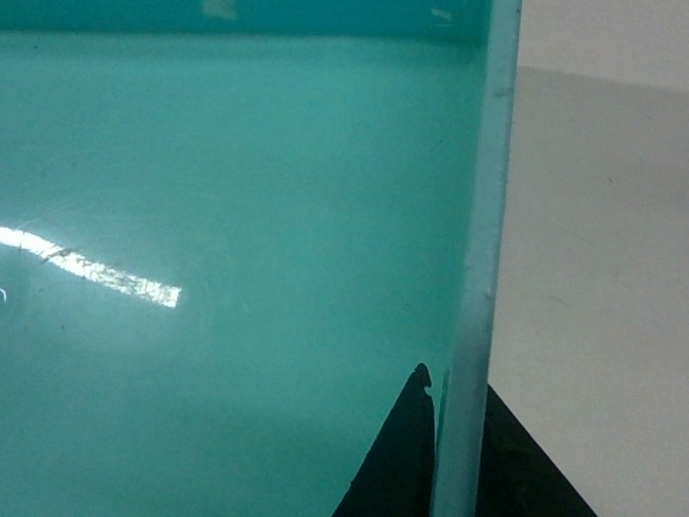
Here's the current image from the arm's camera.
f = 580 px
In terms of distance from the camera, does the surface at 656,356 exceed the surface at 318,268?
No.
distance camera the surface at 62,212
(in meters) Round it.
Relative to the camera, the surface at 62,212 sits at a depth of 0.20 m.
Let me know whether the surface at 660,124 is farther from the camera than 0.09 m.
Yes.
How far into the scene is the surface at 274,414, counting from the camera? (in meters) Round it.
From the look of it, the surface at 274,414 is 0.16 m from the camera.
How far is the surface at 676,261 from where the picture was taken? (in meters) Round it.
From the viewpoint of this photo, the surface at 676,261 is 0.15 m away.
